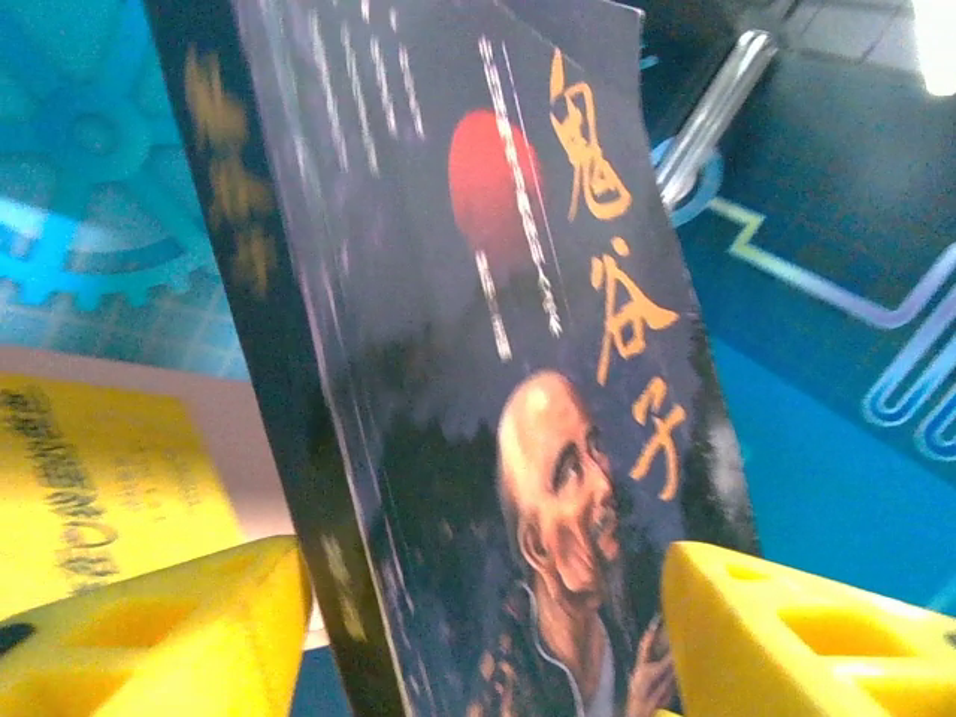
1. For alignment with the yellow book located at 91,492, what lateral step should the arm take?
left by 6.2 in
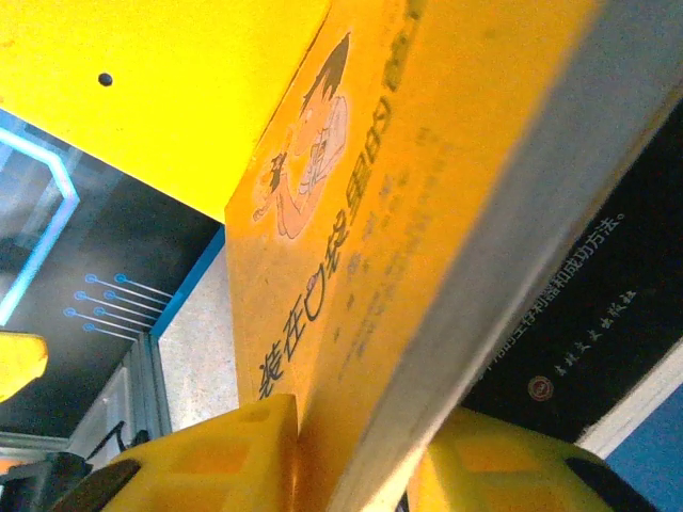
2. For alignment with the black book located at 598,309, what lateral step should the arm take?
right by 2.4 in
